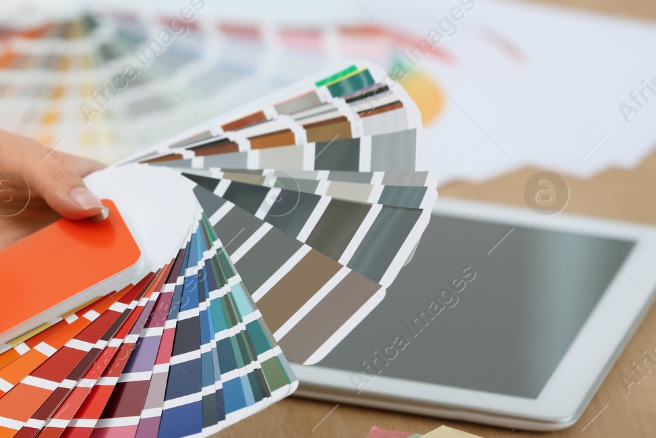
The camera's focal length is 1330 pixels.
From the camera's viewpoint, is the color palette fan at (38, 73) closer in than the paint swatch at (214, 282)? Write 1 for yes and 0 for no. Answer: 0
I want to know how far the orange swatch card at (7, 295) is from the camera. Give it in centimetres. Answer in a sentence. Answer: The distance from the camera to the orange swatch card at (7, 295) is 53 centimeters.
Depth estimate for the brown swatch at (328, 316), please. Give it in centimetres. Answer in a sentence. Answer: The scene depth at the brown swatch at (328, 316) is 51 centimeters.
